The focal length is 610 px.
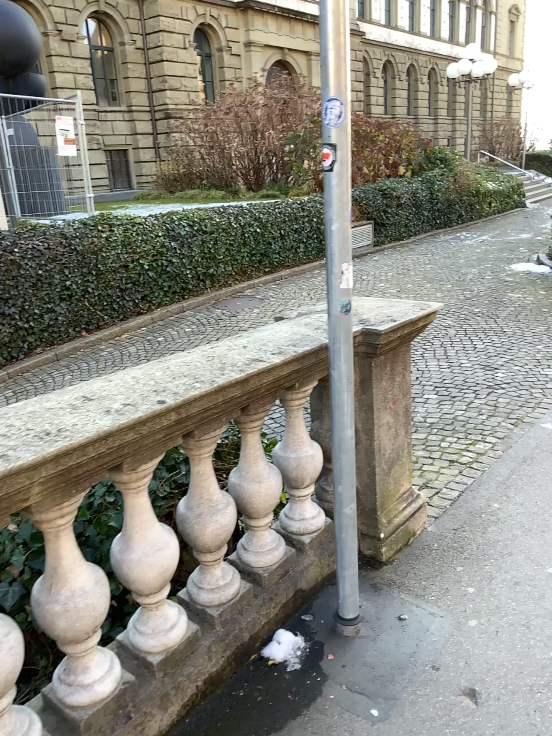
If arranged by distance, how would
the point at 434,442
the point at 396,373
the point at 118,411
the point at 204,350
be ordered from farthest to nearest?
1. the point at 434,442
2. the point at 396,373
3. the point at 204,350
4. the point at 118,411

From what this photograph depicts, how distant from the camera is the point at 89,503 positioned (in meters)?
2.15

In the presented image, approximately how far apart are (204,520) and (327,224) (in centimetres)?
101

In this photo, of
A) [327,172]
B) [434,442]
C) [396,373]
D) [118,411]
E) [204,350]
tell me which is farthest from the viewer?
[434,442]

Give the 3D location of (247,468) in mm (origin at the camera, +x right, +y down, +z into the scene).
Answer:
(-96, 380, 2125)

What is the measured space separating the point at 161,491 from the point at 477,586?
1.36m

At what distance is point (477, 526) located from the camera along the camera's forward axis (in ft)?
9.37

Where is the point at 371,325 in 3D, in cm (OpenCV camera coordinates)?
(37, -14, 237)

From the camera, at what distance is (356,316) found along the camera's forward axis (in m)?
2.41

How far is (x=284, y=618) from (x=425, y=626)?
20.2 inches

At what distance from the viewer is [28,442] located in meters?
1.30

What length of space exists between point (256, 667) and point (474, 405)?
2.90 meters

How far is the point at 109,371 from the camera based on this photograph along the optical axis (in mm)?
1752

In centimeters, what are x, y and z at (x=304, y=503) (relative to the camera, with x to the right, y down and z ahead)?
(12, 58, 246)

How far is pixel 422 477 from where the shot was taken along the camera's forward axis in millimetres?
3379

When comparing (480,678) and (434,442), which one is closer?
(480,678)

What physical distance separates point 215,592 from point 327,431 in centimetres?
82

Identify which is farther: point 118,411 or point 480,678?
point 480,678

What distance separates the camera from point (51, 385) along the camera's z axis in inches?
63.5

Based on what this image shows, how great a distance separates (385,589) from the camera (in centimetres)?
243

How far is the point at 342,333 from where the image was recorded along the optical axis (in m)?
2.01

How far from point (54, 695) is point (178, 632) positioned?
0.38 m
